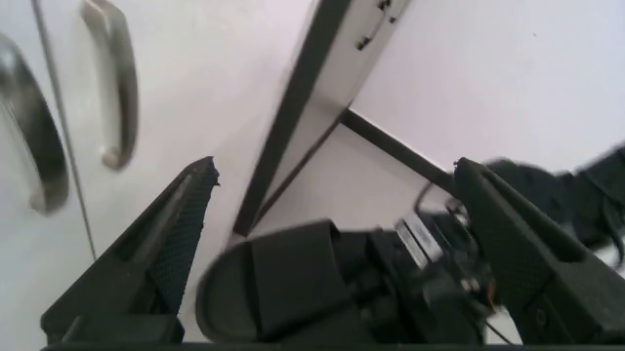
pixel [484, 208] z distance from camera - 104 millimeters
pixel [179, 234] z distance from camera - 93 millimeters
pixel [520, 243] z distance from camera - 85 millimeters
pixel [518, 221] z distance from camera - 89 millimeters
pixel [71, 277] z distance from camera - 230 millimeters
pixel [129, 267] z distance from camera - 76 millimeters
